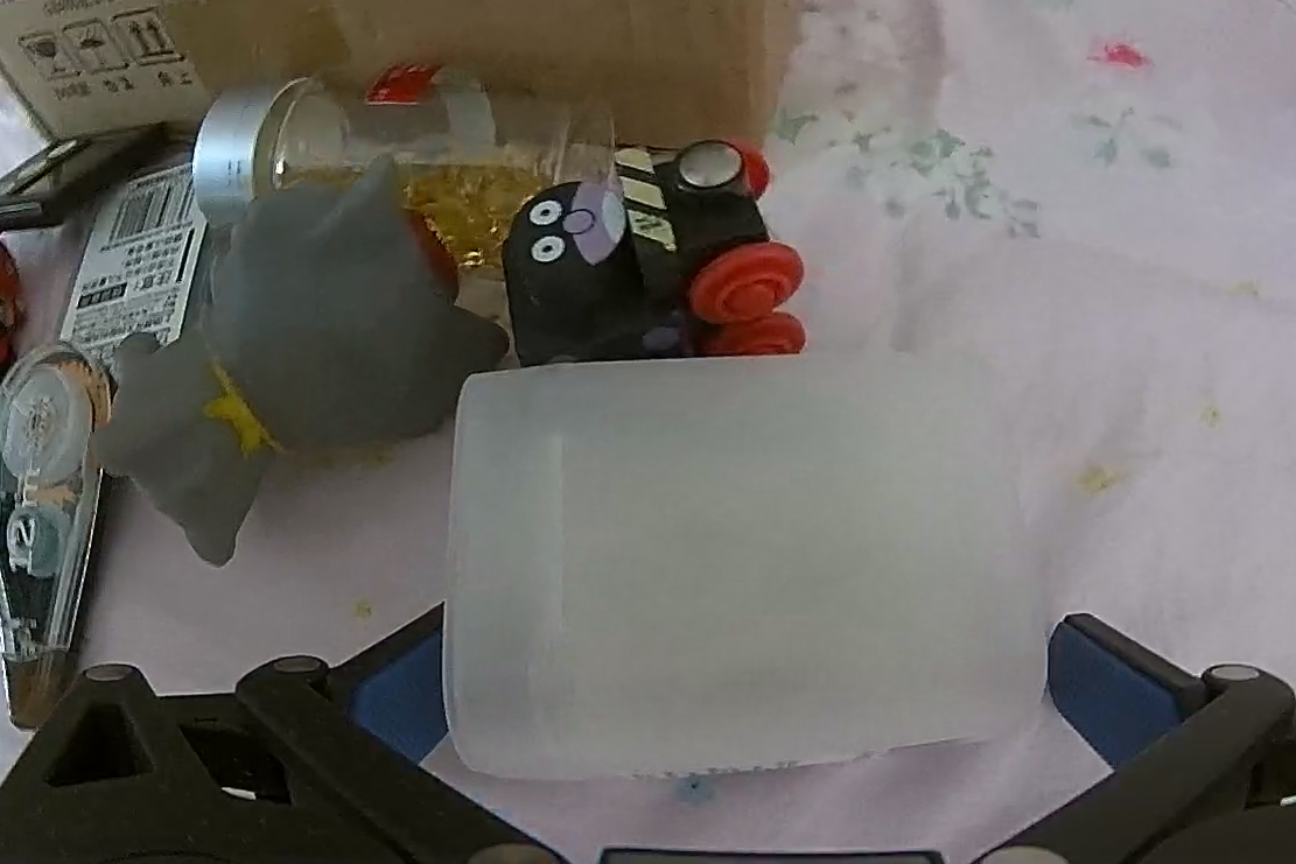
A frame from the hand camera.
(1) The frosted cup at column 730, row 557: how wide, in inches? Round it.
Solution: About 3 in.
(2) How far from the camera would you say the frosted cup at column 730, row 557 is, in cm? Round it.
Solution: About 12 cm.
